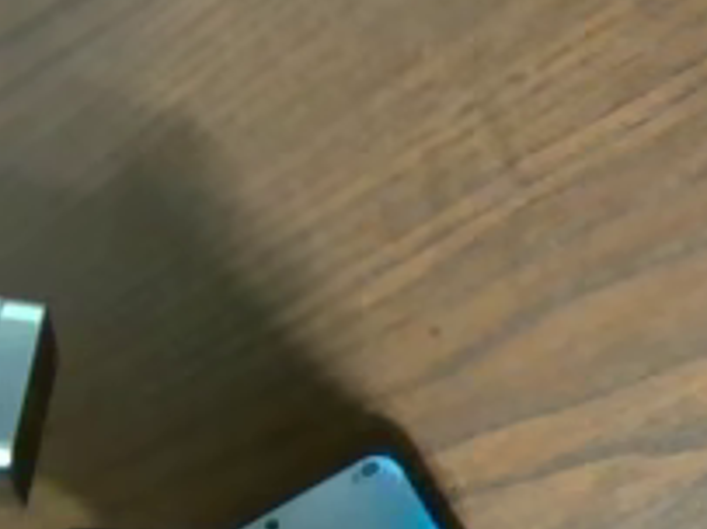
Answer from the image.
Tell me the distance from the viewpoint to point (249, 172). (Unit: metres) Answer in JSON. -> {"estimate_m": 0.34}
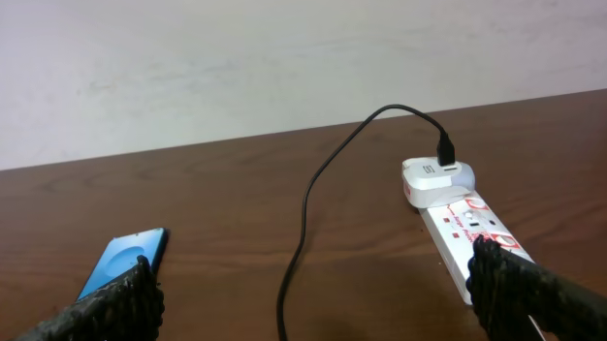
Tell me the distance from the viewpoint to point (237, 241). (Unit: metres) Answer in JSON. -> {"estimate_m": 0.37}
